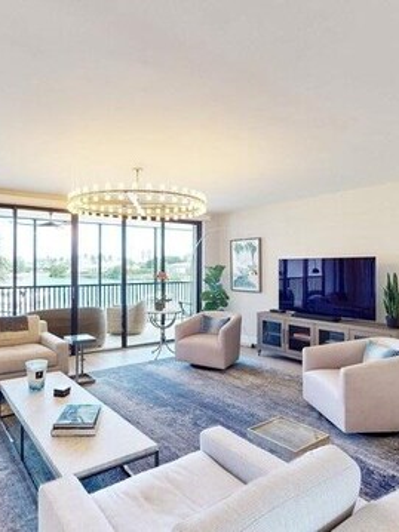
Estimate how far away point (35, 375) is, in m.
2.986
